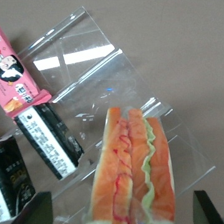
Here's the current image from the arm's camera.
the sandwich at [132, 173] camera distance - 151 millimeters
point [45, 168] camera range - 379 millimeters
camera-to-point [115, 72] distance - 367 millimeters
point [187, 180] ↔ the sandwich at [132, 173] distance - 263 millimeters
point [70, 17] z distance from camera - 362 millimeters
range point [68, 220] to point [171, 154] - 192 millimeters
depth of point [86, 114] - 374 millimeters
